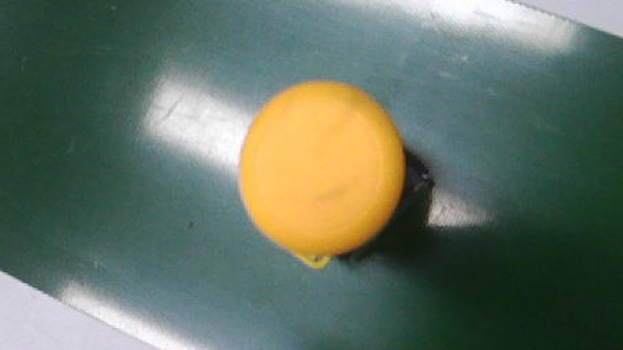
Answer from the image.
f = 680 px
**Let's figure out how wide the yellow button is. Use a full sentence.**
Edge to edge, the yellow button spans 3.7 centimeters.

**distance from camera to the yellow button? Use a full sentence.**
The z-distance from the camera to the yellow button is 14.1 centimeters.

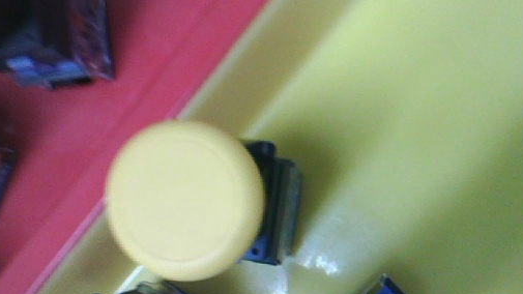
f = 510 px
**distance from camera to the yellow button at [184, 193]? Use a full sentence.**
The z-distance from the camera to the yellow button at [184, 193] is 12.2 centimeters.

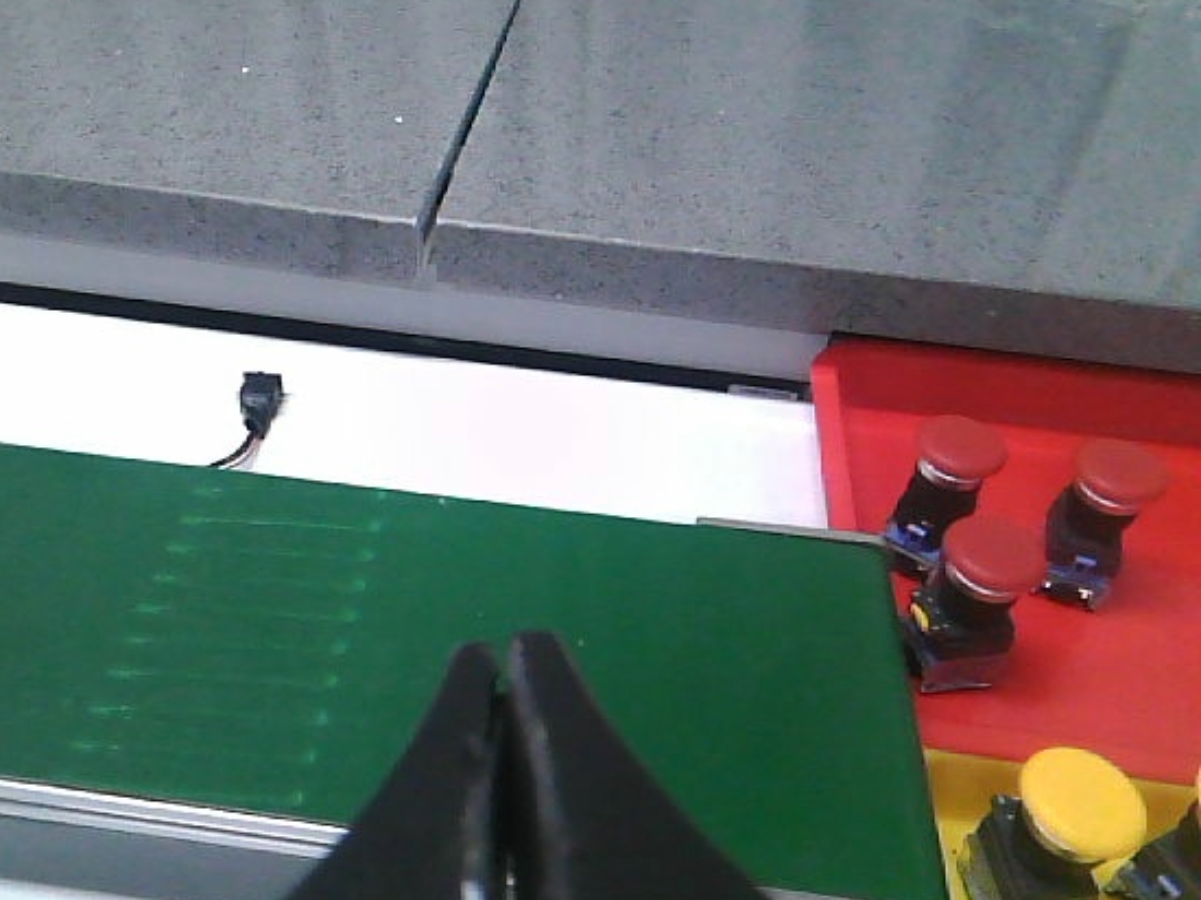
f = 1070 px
**distance from camera to the yellow button at [1086, 807]? Use a full sentence.**
The z-distance from the camera to the yellow button at [1086, 807] is 33.8 centimeters.

